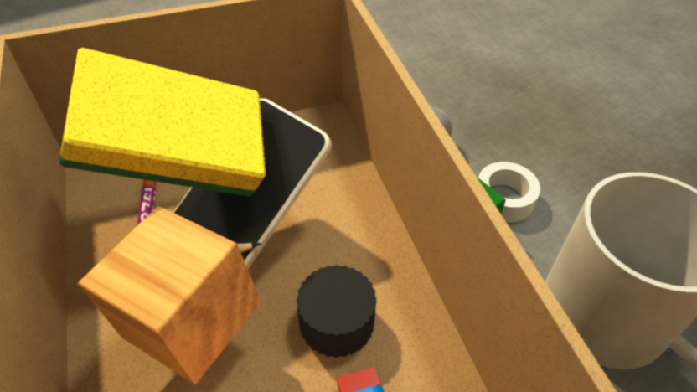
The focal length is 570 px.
The depth of the cap at (336, 311) is 35.3 cm.
Measured point to point, the block at (174, 291) and pixel (301, 201) are 18.2 cm apart.
The range from the camera to the block at (174, 291) is 28.3 cm.
Behind the sponge at (162, 126), at a greater camera distance, sits pixel (334, 110), by 19.3 cm.
The camera sees pixel (431, 309) at a depth of 39.0 cm.
Comparing pixel (405, 355) and pixel (69, 126), the smaller distance from the camera belongs to pixel (69, 126).
